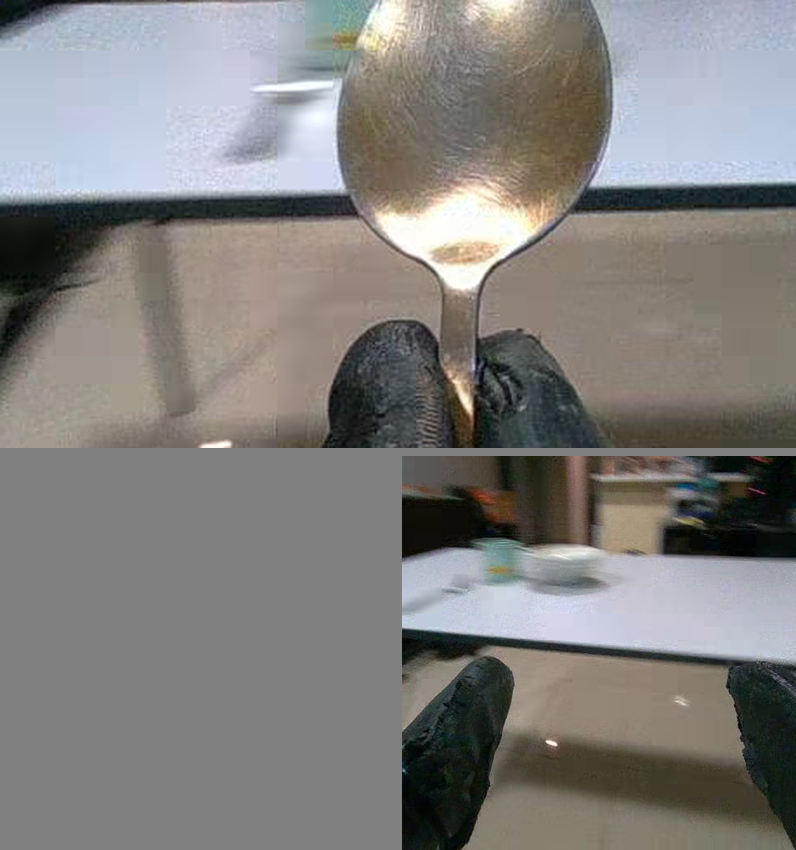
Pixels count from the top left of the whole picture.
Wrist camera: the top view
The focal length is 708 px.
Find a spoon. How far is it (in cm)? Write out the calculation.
Location: (474, 82)
Endpoints: (338, 143), (554, 229)
Size in pixels = √((554 − 338)² + (229 − 143)²) = 232 px
Actual size ≈ 3.9 cm
Depth = focal length × actual size / size in pixels = 708 × 3.9 / 232 = 11.9 cm
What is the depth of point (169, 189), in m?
0.38
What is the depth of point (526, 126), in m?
0.11
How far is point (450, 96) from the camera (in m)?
0.12
